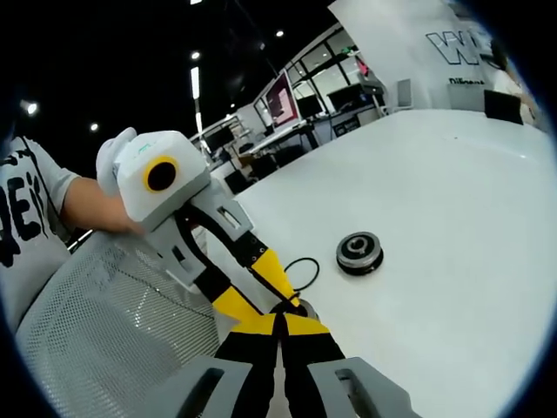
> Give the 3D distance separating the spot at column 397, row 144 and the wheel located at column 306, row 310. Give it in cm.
41.2 centimetres.
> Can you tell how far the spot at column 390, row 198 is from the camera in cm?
20.7 centimetres.
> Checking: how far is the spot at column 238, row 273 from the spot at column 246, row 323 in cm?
15.3 centimetres.
